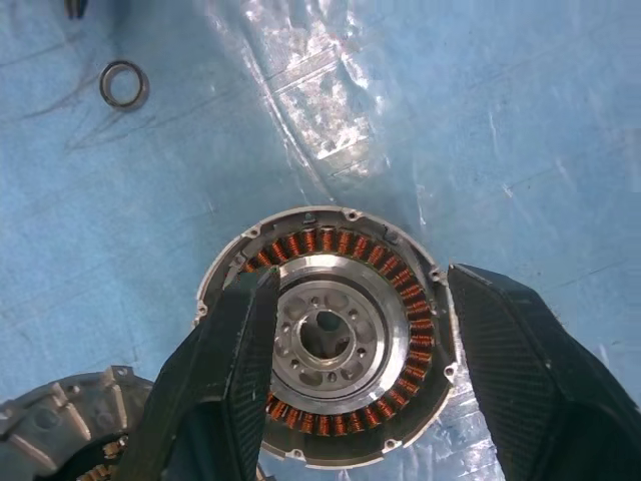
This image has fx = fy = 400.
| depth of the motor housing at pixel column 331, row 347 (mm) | 143 |
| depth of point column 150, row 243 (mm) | 176 |
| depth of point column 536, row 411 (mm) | 66 |
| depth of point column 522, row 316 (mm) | 73 |
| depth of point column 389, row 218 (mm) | 161 |
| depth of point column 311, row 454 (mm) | 135 |
